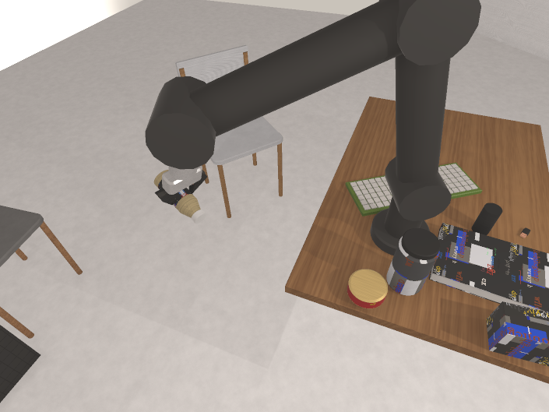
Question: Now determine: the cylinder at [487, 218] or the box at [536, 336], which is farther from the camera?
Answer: cylinder

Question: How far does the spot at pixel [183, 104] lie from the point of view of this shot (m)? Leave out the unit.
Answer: 0.527

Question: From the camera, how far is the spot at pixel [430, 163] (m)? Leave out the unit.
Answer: 0.677

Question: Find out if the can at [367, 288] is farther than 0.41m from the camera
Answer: yep

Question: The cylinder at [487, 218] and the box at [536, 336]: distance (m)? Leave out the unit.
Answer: 0.304

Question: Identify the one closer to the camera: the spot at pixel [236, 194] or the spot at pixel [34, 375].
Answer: spot at pixel [34, 375]

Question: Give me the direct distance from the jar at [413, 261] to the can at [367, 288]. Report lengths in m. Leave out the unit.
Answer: 0.121

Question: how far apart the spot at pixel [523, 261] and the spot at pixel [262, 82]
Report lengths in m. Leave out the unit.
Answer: 0.723

